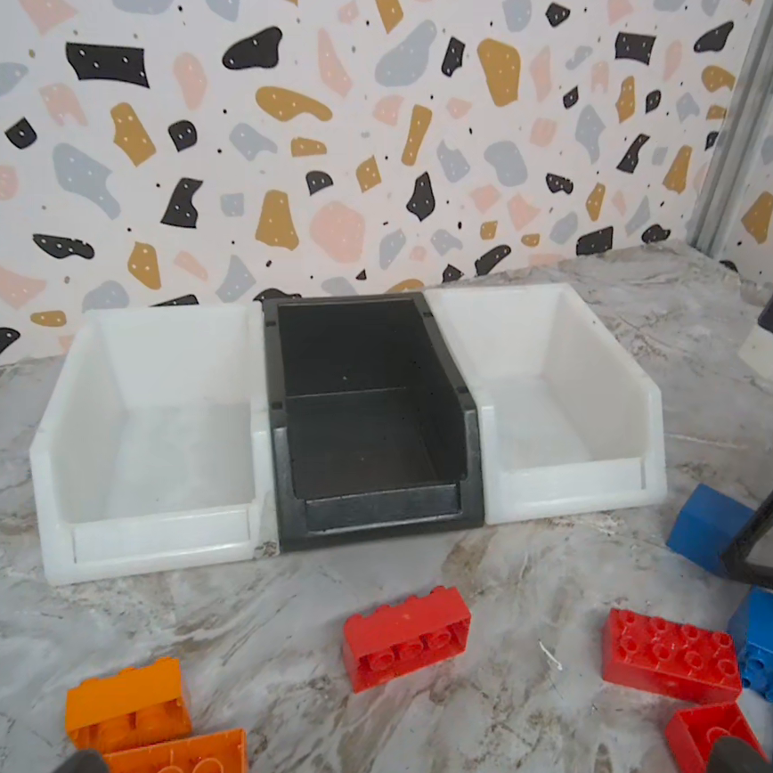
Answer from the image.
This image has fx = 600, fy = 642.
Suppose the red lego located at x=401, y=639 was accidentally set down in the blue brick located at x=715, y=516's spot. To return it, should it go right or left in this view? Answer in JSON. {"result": "left"}
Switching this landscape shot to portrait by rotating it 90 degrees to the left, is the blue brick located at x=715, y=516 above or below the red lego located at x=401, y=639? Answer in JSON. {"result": "above"}
